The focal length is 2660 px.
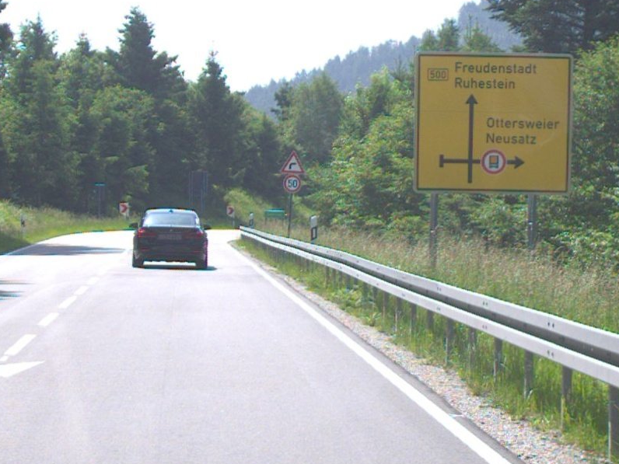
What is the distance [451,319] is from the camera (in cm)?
2806

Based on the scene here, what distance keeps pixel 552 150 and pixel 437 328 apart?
8818mm

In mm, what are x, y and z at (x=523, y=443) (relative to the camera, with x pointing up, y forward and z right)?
(-1355, 17227, 1380)

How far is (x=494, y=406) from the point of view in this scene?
66.0 feet

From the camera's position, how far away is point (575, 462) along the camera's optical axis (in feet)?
52.6

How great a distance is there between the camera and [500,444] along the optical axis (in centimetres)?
1690

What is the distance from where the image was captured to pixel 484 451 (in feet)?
53.3

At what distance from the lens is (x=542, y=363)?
21.4 meters

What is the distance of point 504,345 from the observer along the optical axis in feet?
72.5

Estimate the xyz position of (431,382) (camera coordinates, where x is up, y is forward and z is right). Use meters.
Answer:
(-1.26, 22.55, 1.02)

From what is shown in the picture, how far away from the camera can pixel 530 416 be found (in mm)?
19312

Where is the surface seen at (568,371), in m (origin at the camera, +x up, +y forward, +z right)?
(-1.07, 20.44, 1.98)

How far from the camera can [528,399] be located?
20.0 metres
